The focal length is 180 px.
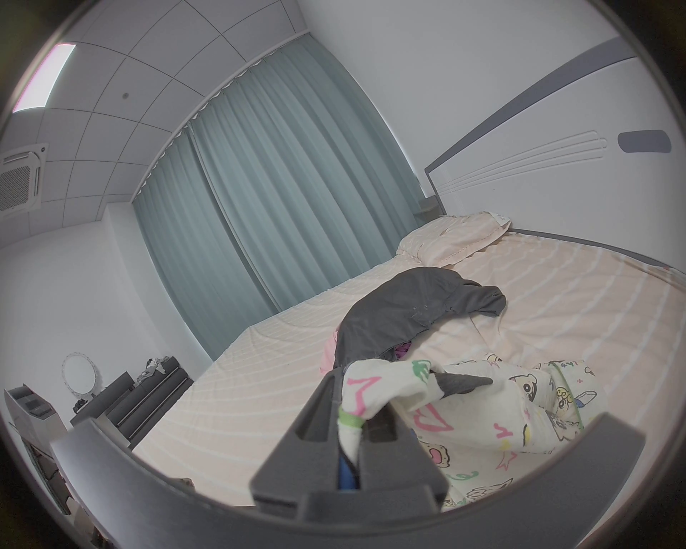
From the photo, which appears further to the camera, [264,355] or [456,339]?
[264,355]

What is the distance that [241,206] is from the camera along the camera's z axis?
1.590m

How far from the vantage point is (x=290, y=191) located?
1.517 m

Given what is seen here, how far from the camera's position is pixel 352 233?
155.9 centimetres

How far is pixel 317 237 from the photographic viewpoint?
159.9 centimetres

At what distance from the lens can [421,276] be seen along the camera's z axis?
21.92 inches

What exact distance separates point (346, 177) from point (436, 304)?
1357 mm

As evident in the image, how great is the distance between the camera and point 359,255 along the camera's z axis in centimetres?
160.2

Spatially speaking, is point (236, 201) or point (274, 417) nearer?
point (274, 417)

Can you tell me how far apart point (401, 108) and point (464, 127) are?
609mm

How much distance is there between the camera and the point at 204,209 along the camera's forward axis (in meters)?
1.630

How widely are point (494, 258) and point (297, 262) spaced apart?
148.8 cm

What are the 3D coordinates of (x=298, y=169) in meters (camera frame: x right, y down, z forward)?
(-0.378, -0.918, 1.461)

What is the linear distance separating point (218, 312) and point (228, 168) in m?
1.603

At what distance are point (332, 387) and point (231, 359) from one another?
1267 mm

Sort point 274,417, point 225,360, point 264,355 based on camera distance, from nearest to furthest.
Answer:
point 274,417
point 264,355
point 225,360

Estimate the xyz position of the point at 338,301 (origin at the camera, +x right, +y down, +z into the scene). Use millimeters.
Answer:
(-18, 148, 1023)

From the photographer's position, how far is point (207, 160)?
1493 millimetres

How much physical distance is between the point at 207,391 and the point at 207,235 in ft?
5.286

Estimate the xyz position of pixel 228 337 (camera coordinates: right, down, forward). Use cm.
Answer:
(-141.7, 77.8, 201.1)

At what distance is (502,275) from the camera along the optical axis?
0.448m

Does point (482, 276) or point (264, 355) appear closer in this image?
point (482, 276)

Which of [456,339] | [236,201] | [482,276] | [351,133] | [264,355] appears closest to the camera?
[456,339]
